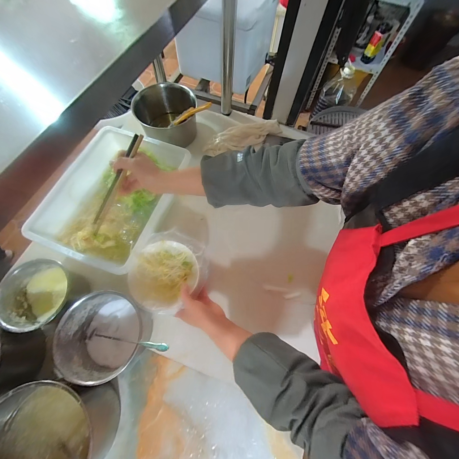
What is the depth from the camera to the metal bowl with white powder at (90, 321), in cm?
44.6
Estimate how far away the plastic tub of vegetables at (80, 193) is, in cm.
54.7
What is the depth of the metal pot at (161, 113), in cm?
67.2
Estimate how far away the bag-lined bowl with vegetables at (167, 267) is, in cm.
48.4
